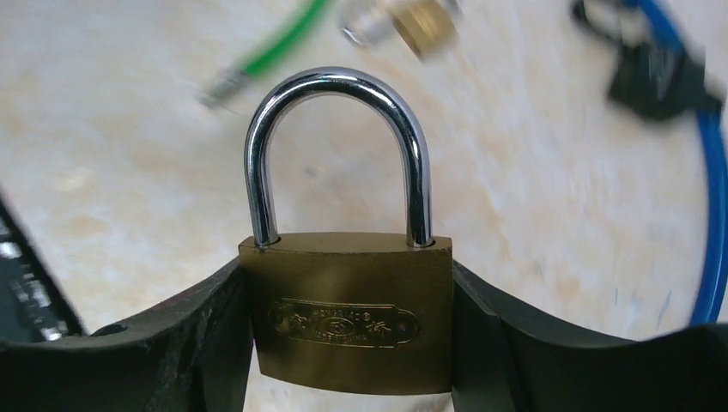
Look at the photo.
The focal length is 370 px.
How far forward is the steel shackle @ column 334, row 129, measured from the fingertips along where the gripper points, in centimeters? About 12.2 centimeters, forward only.
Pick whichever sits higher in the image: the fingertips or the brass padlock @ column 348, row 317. The fingertips are higher in the image.
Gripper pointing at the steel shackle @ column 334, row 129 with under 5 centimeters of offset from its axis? Yes.
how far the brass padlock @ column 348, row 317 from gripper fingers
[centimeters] I estimate 4.0 centimeters.
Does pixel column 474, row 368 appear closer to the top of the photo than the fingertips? No.
